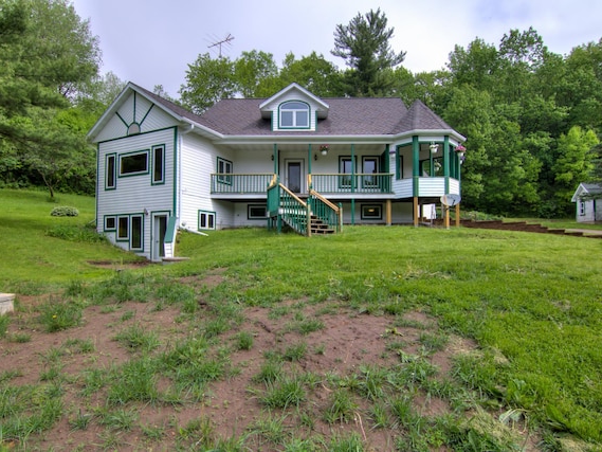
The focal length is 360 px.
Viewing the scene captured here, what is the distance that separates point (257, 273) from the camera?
242 inches

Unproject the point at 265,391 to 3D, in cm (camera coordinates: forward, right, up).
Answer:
(280, -28, -129)

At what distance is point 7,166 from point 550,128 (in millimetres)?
44129

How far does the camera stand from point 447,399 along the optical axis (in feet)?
8.83

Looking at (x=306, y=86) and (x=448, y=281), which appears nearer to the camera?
(x=448, y=281)

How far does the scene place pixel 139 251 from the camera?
47.5 ft

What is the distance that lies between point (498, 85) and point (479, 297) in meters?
39.3

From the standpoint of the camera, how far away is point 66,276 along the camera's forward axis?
8255 mm

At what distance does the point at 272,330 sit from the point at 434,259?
382cm

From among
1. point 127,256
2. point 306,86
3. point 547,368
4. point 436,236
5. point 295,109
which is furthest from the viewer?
point 306,86

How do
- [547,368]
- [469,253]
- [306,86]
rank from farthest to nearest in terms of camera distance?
[306,86] > [469,253] > [547,368]

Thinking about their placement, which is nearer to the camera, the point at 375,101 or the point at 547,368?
the point at 547,368

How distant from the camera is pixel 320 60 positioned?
35.3m

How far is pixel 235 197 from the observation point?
50.7ft

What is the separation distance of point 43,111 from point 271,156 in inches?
368

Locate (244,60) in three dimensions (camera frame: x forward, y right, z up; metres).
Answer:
(34.27, -5.38, 15.80)

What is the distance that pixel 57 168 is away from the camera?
966 inches

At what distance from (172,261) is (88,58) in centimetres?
3877

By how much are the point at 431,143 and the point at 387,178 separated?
2.31 meters

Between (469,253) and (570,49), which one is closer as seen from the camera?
(469,253)

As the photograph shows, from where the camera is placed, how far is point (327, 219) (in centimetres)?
1218

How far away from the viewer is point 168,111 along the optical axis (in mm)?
13618

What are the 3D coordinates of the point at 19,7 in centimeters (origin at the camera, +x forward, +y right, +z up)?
(1095, -866, 670)
